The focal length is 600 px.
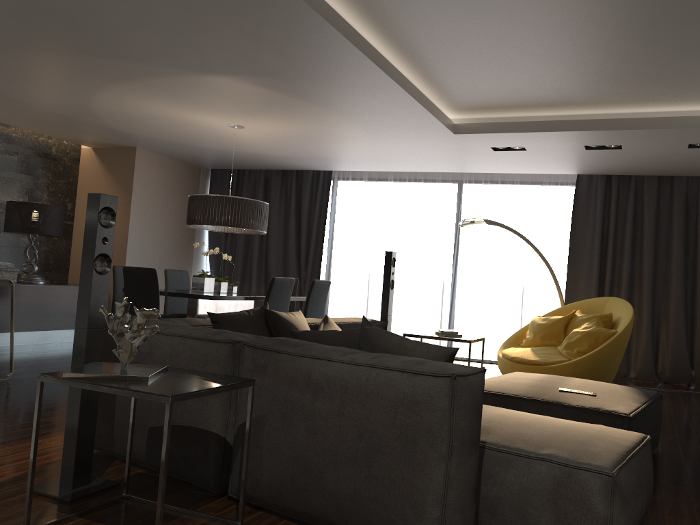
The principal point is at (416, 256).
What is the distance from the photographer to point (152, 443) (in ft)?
9.06

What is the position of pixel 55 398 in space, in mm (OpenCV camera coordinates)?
(-2539, 1001, 4226)

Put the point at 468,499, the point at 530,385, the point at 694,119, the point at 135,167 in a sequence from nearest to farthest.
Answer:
the point at 468,499 → the point at 530,385 → the point at 694,119 → the point at 135,167

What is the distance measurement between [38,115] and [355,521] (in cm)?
619

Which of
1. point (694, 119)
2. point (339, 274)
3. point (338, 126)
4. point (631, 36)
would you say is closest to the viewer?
point (631, 36)

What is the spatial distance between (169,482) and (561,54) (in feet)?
11.9

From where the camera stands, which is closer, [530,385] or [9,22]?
[530,385]

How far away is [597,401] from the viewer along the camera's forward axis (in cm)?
333

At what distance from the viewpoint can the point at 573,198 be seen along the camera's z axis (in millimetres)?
7577

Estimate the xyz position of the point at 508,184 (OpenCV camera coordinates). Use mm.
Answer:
(1269, -979, 8220)

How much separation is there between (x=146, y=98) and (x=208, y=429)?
394cm

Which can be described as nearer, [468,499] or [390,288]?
[468,499]

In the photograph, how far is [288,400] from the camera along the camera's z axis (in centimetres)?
237

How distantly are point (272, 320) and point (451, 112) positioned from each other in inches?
121

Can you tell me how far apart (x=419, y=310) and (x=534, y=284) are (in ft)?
5.34

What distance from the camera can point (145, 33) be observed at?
397 centimetres

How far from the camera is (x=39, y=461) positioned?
2.90 m

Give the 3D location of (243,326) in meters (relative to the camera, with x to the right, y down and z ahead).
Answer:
(-1.02, 0.41, 3.54)

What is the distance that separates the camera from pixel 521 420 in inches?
102

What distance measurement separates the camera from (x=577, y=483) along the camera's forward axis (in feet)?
6.89

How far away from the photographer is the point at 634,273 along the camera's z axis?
7.45 meters

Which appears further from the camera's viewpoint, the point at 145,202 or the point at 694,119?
the point at 145,202

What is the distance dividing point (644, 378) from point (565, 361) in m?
2.52
